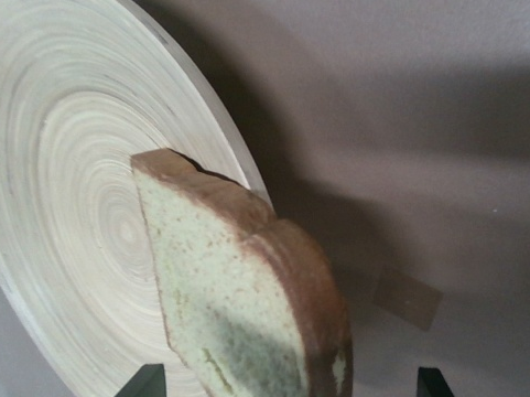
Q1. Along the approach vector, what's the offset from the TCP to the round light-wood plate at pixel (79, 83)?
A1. 9.0 cm

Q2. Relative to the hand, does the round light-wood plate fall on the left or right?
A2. left

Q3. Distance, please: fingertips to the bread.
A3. 3.9 cm

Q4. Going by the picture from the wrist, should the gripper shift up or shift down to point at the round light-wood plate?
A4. up

